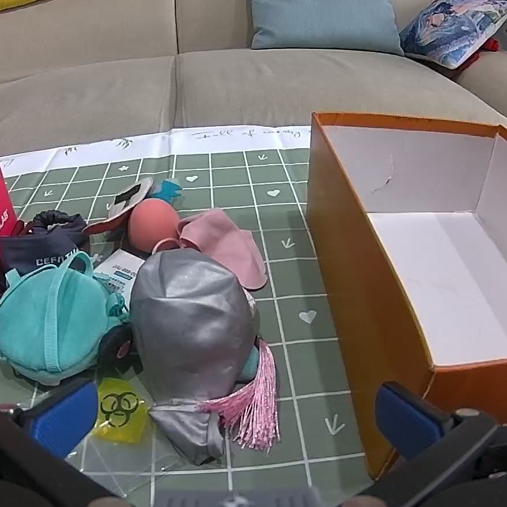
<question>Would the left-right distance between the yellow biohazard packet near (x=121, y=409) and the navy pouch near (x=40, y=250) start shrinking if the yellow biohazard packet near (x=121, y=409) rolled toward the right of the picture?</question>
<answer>no</answer>
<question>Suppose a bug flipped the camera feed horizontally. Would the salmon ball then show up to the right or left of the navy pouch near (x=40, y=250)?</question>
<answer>left</answer>
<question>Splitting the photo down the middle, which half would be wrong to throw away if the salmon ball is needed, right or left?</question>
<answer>left</answer>
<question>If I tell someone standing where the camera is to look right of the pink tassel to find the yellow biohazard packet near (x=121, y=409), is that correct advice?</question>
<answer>no</answer>
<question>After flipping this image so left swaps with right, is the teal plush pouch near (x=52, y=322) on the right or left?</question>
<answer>right</answer>
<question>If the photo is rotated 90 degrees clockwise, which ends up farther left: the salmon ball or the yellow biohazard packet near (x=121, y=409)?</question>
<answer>the yellow biohazard packet</answer>
